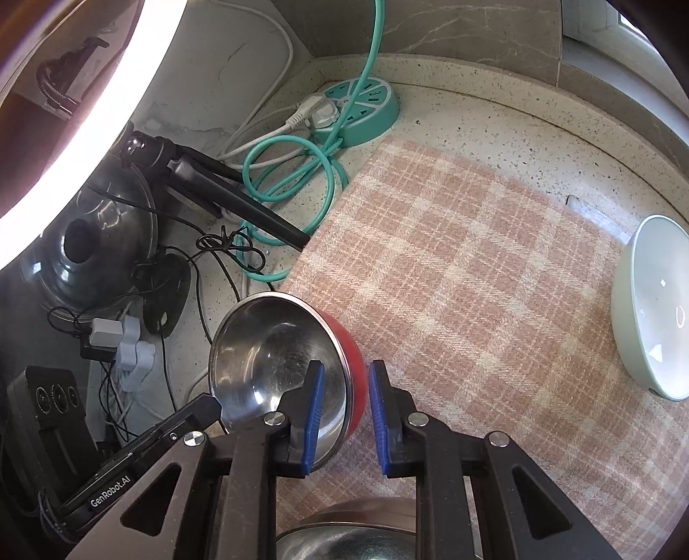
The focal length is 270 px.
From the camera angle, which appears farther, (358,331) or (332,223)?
(332,223)

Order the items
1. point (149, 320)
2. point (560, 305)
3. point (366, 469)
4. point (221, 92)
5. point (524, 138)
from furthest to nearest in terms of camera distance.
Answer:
1. point (149, 320)
2. point (221, 92)
3. point (524, 138)
4. point (366, 469)
5. point (560, 305)

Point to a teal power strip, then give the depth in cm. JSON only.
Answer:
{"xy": [366, 108], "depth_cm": 24.3}

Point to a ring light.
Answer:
[86,142]

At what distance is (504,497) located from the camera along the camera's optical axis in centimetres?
4.1

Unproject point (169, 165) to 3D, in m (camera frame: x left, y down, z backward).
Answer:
(0.144, -0.110, -0.163)

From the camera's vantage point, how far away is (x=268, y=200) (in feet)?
0.874

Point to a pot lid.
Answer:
[95, 254]

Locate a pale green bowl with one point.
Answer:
(650, 310)

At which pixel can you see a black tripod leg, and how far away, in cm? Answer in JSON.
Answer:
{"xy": [241, 207], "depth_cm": 20.3}

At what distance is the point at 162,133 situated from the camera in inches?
8.65

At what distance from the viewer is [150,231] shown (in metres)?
0.364

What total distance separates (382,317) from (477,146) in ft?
0.663

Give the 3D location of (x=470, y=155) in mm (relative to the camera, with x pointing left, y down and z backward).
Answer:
(-124, -142, -215)

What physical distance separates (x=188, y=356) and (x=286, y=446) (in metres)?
0.306

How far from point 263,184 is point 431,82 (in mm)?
260

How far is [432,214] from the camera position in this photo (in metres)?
0.185

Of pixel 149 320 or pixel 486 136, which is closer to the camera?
pixel 486 136

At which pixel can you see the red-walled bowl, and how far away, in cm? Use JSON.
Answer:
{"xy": [267, 358], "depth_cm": 17.8}

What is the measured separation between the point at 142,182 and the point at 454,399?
1.690 ft

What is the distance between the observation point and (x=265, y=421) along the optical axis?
0.075 meters

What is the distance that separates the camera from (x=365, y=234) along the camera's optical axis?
20.3 centimetres

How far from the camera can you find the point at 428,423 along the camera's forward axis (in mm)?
75
